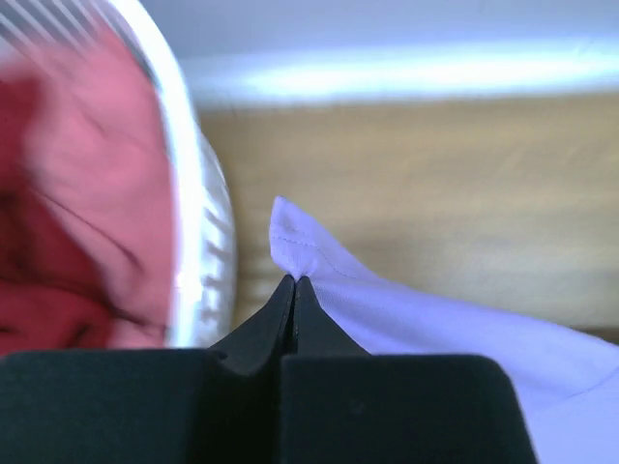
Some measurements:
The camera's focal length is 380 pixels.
Input: Which is the closer of the two, the white basket at <189, 222> or the pink t-shirt at <106, 164>?
Output: The white basket
Input: Hey, which is nearer the camera, the surface at <76, 298> or the surface at <520, 122>?
Output: The surface at <76, 298>
Input: Please tell me the depth of the surface at <227, 15> as seen from the camera. Roughly is fine. Say it as you would aloud.
Output: Twelve inches
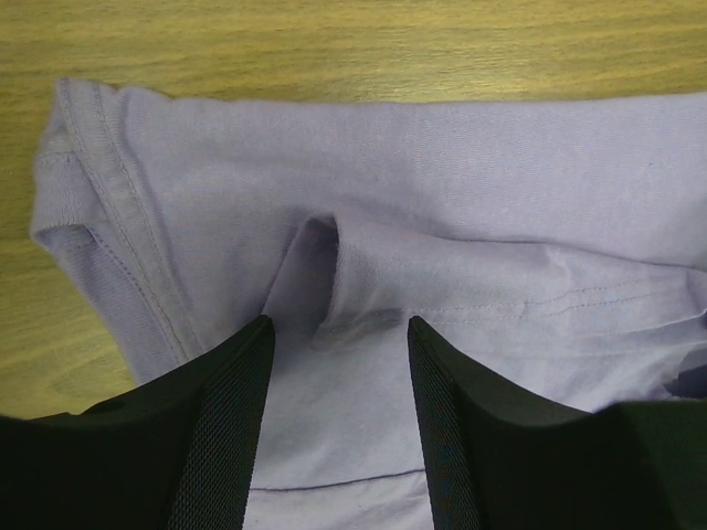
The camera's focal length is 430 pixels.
Input: Which is the closer of the two, the surface at <588, 369> or the hem at <339, 325>?
Output: The hem at <339, 325>
Input: Hey, which is nearer the camera, the surface at <91, 321> or the surface at <297, 463>?
Output: The surface at <91, 321>
Input: Please tell me the depth of the surface at <221, 145> as seen from the camera. Roughly is fine. Say it as you would aloud.
Output: Five inches
